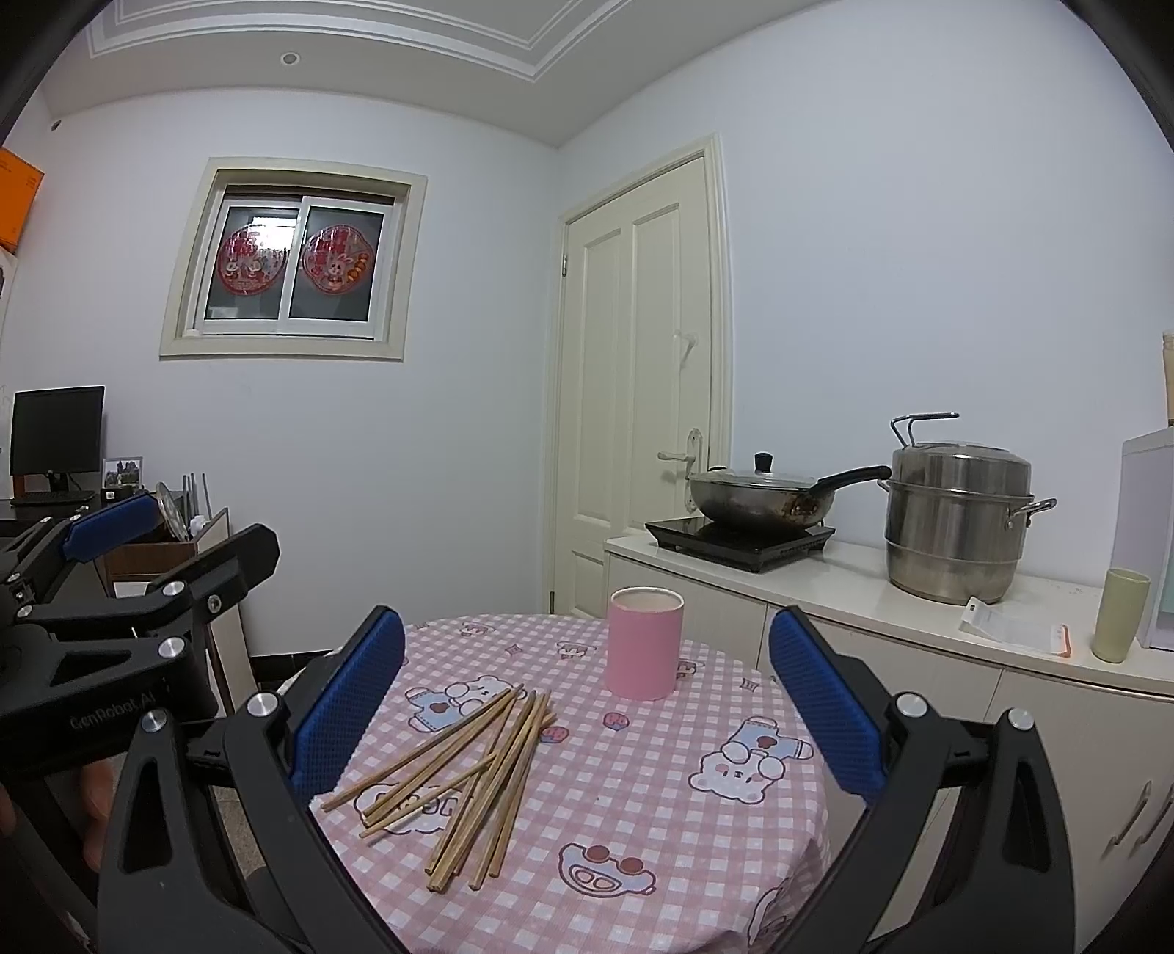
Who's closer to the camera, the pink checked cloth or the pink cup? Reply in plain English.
Of the pink checked cloth and the pink cup, the camera is closer to the pink checked cloth.
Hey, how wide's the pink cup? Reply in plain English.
The span of the pink cup from edge to edge is 77mm.
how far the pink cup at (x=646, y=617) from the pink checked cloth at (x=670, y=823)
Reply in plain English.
The Euclidean distance from the pink cup at (x=646, y=617) to the pink checked cloth at (x=670, y=823) measures 211mm.
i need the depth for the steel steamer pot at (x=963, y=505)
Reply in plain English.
Seen from the camera, the steel steamer pot at (x=963, y=505) lies at a depth of 485mm.
